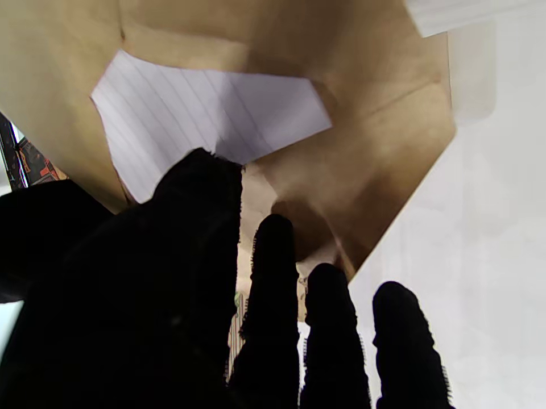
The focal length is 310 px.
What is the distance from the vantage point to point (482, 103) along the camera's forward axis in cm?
39.1

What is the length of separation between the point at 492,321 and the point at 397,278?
0.437 ft

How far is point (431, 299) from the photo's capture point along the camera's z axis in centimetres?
46.9

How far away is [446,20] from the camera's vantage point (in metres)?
0.398

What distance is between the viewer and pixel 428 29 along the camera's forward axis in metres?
0.411

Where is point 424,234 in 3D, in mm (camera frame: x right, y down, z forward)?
(224, 45, 459)

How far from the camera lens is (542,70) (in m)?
0.353

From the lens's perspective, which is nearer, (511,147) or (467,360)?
(511,147)

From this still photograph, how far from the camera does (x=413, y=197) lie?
0.460 metres

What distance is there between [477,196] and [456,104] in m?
0.123

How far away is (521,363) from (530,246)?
16.7 centimetres

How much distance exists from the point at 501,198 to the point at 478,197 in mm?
25

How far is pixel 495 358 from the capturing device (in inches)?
17.00

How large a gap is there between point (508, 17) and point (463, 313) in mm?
384

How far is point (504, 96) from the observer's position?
1.238ft

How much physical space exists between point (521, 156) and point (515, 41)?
0.133 metres

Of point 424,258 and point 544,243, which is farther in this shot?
point 424,258

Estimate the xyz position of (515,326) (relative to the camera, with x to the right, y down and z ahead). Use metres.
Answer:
(0.324, 0.163, 0.412)

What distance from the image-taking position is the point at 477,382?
451mm

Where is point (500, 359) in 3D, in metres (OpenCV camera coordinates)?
(0.318, 0.217, 0.428)

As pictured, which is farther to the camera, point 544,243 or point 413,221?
point 413,221
